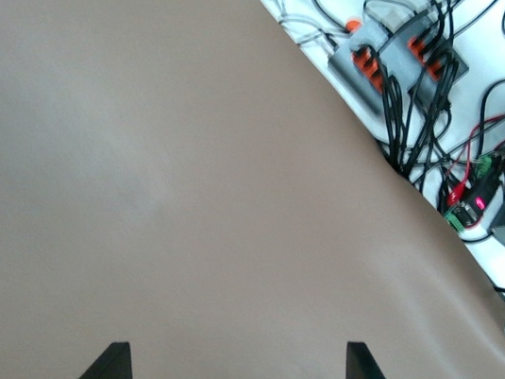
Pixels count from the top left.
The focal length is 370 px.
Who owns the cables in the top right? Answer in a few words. Can't tell from the photo.
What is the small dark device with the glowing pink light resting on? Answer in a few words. The white surface.
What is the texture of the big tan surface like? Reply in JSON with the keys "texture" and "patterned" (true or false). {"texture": "smooth", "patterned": false}
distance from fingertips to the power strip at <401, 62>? 0.446 m
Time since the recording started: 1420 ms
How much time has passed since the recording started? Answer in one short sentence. 1420 ms have passed since the recording started.
